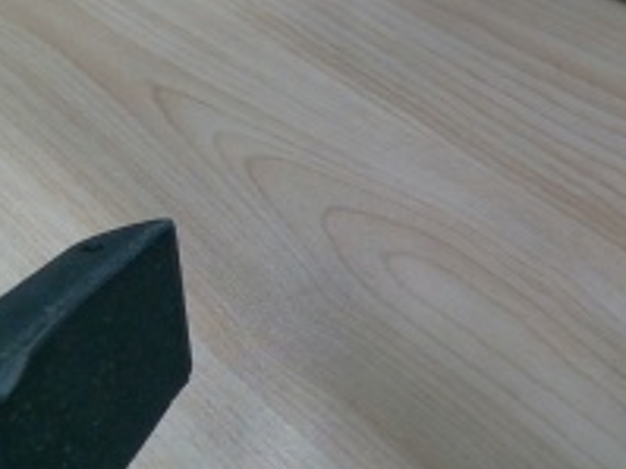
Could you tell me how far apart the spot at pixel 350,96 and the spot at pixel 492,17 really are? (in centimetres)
Roughly 13.0 centimetres
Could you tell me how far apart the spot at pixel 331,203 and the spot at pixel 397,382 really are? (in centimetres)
Roughly 9.1 centimetres
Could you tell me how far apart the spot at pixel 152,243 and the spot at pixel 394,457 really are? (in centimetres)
Roughly 14.0 centimetres
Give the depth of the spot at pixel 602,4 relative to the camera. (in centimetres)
Roughly 42.6 centimetres
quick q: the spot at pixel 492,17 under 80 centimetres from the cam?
Yes
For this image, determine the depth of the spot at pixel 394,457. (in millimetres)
Roughly 209 millimetres
